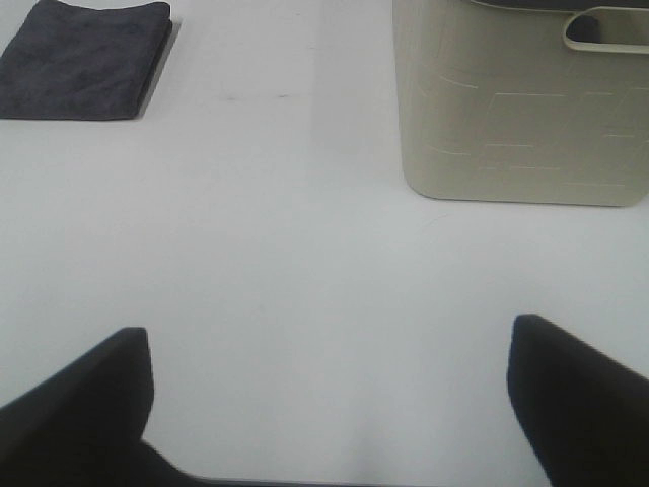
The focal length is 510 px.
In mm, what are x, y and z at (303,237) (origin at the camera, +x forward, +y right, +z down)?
(426, -18, 10)

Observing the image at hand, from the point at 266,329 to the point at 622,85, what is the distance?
11.54 inches

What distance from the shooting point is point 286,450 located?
33.2 centimetres

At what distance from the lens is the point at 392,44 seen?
578 millimetres

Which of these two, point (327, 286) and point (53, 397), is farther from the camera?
point (327, 286)

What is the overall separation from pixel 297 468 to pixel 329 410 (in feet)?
0.13

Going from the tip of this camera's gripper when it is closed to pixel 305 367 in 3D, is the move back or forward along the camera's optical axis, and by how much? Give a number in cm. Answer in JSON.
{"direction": "forward", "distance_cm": 24.3}

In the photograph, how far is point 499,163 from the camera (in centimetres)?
40.4

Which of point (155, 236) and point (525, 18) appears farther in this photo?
point (155, 236)

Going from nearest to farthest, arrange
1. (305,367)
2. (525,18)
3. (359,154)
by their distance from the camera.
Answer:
1. (525,18)
2. (305,367)
3. (359,154)

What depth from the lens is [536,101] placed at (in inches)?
13.63

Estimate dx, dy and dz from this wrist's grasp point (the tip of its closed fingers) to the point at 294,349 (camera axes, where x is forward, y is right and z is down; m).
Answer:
(0.250, -0.022, 0.059)

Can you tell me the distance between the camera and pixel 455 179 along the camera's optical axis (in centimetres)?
42.4

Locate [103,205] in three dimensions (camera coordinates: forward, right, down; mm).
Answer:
(440, -191, -18)

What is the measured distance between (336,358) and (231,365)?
0.246ft

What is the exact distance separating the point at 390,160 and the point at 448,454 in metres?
0.26

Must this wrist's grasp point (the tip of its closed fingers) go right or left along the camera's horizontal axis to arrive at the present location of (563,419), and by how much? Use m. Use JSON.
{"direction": "right", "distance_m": 0.045}

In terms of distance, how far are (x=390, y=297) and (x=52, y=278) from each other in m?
0.27

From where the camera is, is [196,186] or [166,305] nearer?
[166,305]

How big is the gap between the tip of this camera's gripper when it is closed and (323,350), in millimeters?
257

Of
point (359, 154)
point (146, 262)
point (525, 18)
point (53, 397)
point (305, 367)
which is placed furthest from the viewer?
point (359, 154)

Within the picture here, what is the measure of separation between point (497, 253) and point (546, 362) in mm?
334

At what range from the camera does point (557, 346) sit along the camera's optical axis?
10.0 centimetres

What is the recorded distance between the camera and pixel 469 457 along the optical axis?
1.091ft

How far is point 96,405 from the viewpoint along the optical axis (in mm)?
93

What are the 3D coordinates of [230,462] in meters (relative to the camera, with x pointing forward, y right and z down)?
(0.328, -0.060, 0.151)

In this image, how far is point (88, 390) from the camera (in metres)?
0.09
